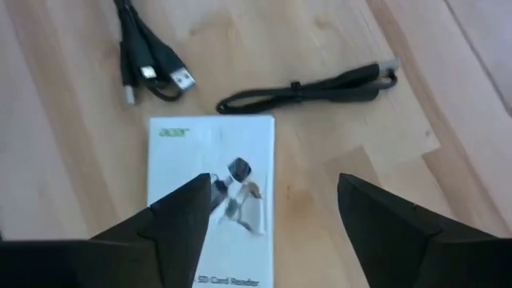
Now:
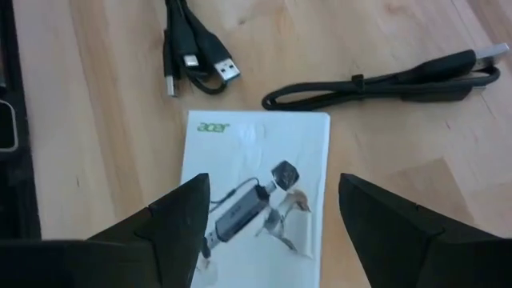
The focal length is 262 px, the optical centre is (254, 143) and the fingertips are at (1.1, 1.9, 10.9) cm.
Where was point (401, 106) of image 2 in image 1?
[329, 106]
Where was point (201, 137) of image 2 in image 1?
[163, 141]
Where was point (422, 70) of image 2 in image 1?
[343, 78]
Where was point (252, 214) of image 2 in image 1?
[215, 205]
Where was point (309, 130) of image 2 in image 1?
[257, 131]
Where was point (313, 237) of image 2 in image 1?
[265, 219]
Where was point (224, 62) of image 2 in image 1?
[180, 72]
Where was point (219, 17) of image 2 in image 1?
[171, 28]
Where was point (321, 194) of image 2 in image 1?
[270, 183]
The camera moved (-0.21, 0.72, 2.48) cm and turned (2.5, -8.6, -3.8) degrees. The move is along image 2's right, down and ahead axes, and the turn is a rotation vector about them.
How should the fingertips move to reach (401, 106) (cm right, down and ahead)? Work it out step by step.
Match in image 1: (329, 106)
Lens distortion: small
Corrected for the turn = (329, 106) rotated by (-2.5, 8.6, 3.8) degrees = (375, 122)
Parallax in x = 375 - 401 = -26 px
Pixels from centre = 375 - 254 = 121 px
Depth = (focal length * move right - pixels from centre * move ahead) / parallax = (262 * (-0.21) - 121 * 2.48) / (-26) = (-55.02 - 300.08) / (-26) = -355.1 / (-26) = 13.7 cm
Right of the camera = (x - centre x) * depth / focal length = (401 - 254) * 13.7 / 262 = 7.7 cm
Down from the camera = (y - centre y) * depth / focal length = (106 - 143) * 13.7 / 262 = -1.9 cm
Offset = (right, down, depth) - fingertips = (7.7, -1.9, 13.7) - (1.1, 1.9, 10.9) = (6.6, -3.8, 2.8) cm
Would the fingertips close on that exact spot? no
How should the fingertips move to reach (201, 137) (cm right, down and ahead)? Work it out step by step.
Match in image 1: (163, 141)
Lens distortion: small
Corrected for the turn = (163, 141) rotated by (-2.5, 8.6, 3.8) degrees = (205, 148)
Parallax in y = 148 - 137 = 11 px
Pixels from centre = 148 - 143 = 5 px
Depth = (focal length * move down - pixels from centre * move ahead) / parallax = (262 * 0.72 - 5 * 2.48) / 11 = (188.64 - 12.4) / 11 = 176.24 / 11 = 16.0 cm
Right of the camera = (x - centre x) * depth / focal length = (201 - 254) * 16.0 / 262 = -3.2 cm
Down from the camera = (y - centre y) * depth / focal length = (137 - 143) * 16.0 / 262 = -0.4 cm
Offset = (right, down, depth) - fingertips = (-3.2, -0.4, 16.0) - (1.1, 1.9, 10.9) = (-4.3, -2.3, 5.1) cm
Would the fingertips close on that exact spot? no
